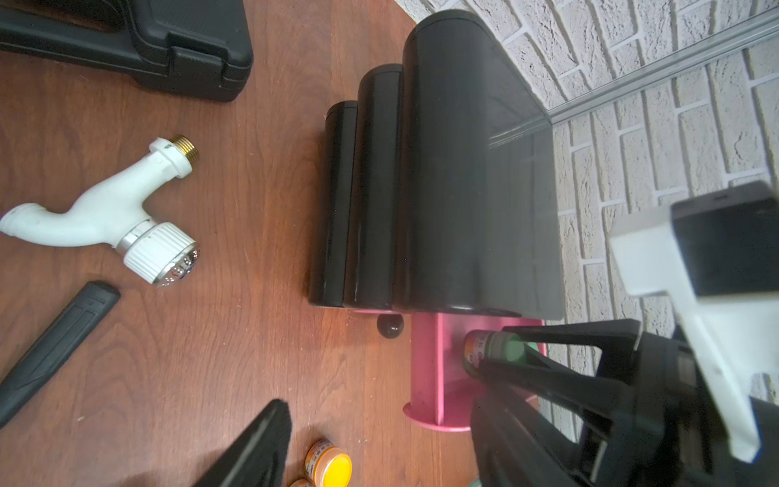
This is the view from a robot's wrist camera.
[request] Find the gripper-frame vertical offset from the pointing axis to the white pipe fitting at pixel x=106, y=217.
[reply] up: 29 millimeters
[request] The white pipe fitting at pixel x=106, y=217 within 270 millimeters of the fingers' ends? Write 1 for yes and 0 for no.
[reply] 1
